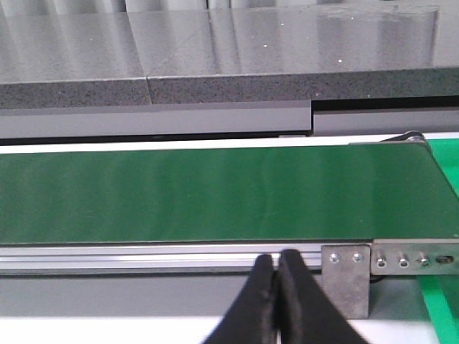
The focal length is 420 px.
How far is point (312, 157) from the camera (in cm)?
40.1
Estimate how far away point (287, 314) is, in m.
0.085
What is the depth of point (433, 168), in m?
0.374
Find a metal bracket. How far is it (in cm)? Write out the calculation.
Position in the image: (344, 262)
Edges: (322, 281), (369, 281)
Span in the image = 369 - 322 = 47 px
Actual span: about 3.3 cm
Depth = focal length * actual span / span in the image = 420 * 3.3 / 47 = 29.5 cm
